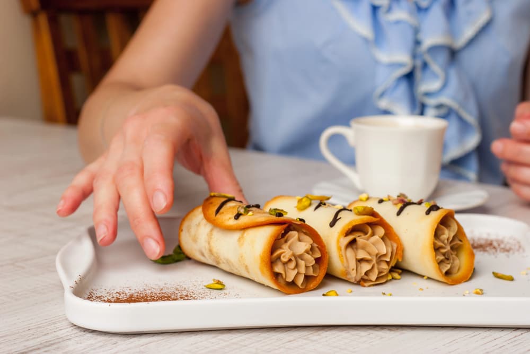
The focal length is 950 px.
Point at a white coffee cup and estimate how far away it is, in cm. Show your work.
Location: (391, 153)
Endpoints: (320, 148), (441, 157)
Size in pixels = sqrt((441 - 320)^2 + (157 - 148)^2) = 121 px
Physical size: about 9.5 cm
Distance = focal length * physical size / size in pixels = 950 * 9.5 / 121 = 74.6 cm
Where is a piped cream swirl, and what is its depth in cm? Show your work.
Location: (367, 253)
Endpoints: (363, 224), (371, 284)
Size in pixels = sqrt((371 - 363)^2 + (284 - 224)^2) = 61 px
Physical size: about 3.7 cm
Distance = focal length * physical size / size in pixels = 950 * 3.7 / 61 = 57.6 cm
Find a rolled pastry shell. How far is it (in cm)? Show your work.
Location: (243, 242)
Endpoints: (180, 223), (326, 268)
Size in pixels = sqrt((326 - 180)^2 + (268 - 223)^2) = 153 px
Physical size: about 9.4 cm
Distance = focal length * physical size / size in pixels = 950 * 9.4 / 153 = 58.4 cm
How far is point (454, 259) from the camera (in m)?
0.587
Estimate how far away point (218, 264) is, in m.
0.598
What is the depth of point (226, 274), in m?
0.601
